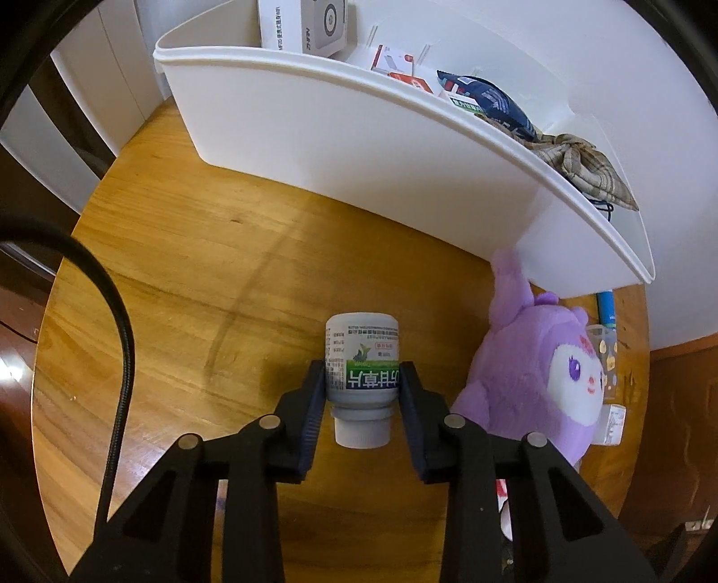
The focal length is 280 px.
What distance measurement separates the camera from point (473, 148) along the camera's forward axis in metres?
0.096

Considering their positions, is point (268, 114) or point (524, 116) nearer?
point (268, 114)

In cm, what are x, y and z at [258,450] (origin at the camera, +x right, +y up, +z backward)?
(-2.8, -4.2, -6.5)

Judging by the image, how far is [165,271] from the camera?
14.3 centimetres

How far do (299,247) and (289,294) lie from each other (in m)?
0.031

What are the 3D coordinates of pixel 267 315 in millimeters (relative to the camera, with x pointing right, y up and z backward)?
(-51, -9, -150)

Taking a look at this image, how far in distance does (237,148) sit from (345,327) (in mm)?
128

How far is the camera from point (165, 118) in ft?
0.546

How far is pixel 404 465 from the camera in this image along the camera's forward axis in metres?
0.145

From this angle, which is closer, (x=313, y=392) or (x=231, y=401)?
(x=313, y=392)

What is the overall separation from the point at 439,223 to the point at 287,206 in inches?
3.84

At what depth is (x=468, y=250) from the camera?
18.0 centimetres

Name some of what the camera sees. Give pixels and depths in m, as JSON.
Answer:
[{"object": "bottle", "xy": [361, 364], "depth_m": 0.109}, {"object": "bin", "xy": [404, 148], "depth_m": 0.111}]

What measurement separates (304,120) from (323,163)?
0.033 m

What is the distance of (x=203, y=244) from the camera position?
0.152 metres

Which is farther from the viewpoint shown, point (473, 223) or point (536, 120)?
point (536, 120)

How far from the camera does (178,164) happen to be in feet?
0.527

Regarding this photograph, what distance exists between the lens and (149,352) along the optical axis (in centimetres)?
12.9
